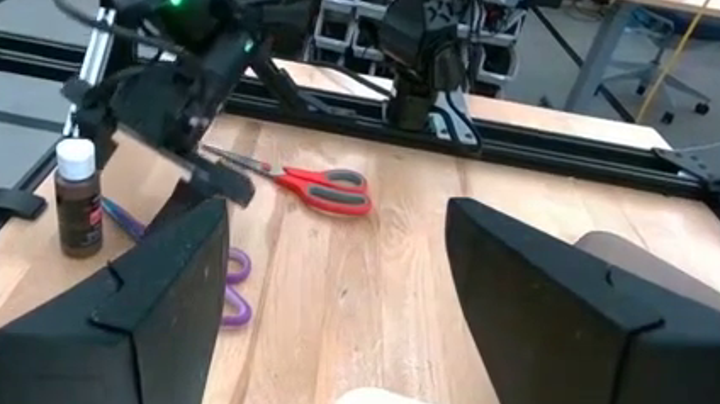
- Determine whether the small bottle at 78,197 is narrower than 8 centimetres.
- yep
